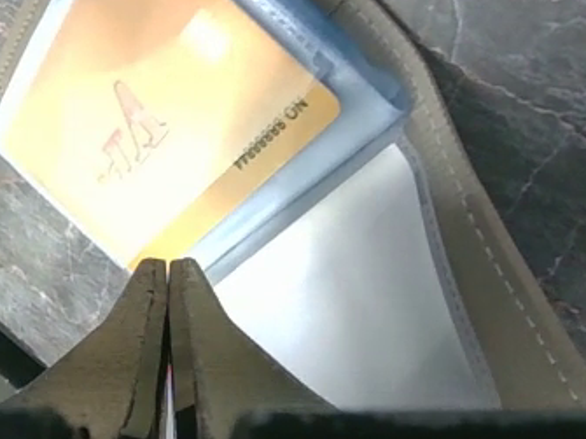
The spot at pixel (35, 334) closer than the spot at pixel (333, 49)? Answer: no
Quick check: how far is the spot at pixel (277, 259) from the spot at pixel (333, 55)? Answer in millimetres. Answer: 53
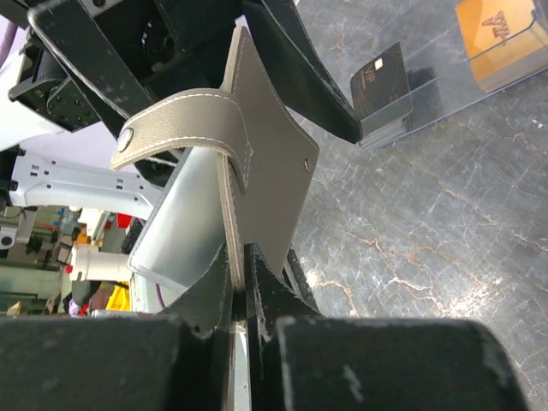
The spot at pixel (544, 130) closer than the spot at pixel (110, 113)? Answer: no
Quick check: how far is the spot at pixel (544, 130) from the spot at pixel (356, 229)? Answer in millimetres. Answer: 195
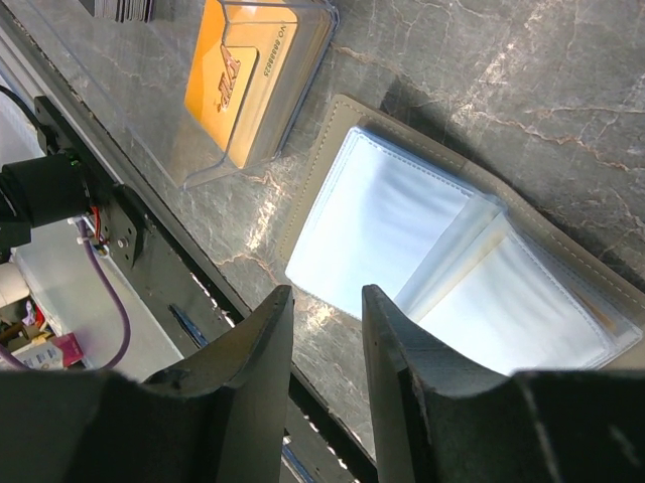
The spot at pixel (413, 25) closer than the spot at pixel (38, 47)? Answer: yes
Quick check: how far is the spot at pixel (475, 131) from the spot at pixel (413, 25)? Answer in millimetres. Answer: 48
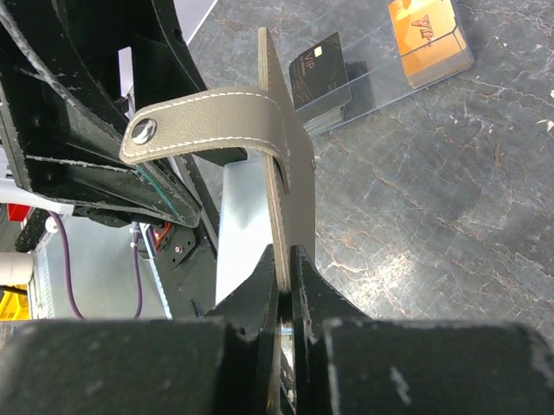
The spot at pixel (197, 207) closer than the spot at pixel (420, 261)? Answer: yes
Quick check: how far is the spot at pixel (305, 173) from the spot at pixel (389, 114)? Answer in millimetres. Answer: 249
